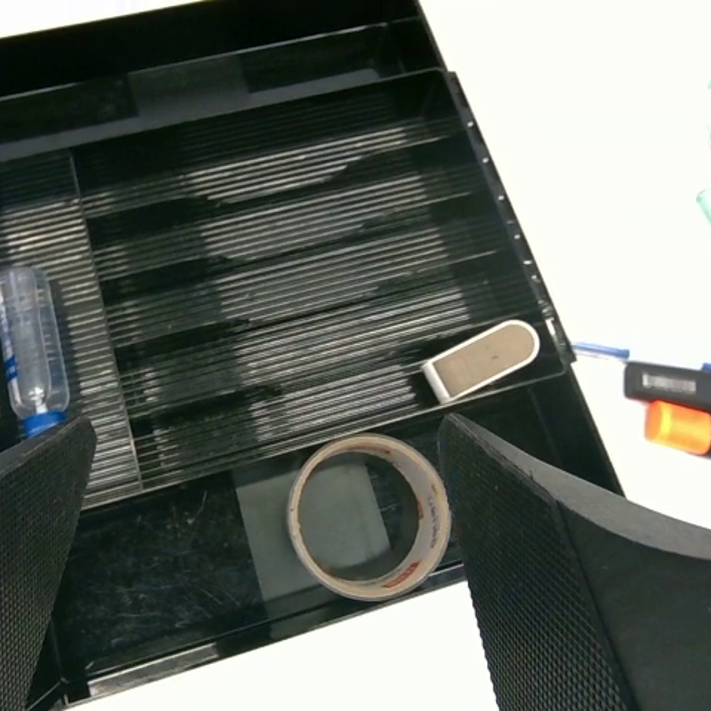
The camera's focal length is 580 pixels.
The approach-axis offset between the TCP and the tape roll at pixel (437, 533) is 5cm.
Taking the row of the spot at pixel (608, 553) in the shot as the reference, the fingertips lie above it.
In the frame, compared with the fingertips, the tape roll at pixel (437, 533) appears lower.
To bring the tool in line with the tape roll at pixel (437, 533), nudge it right.
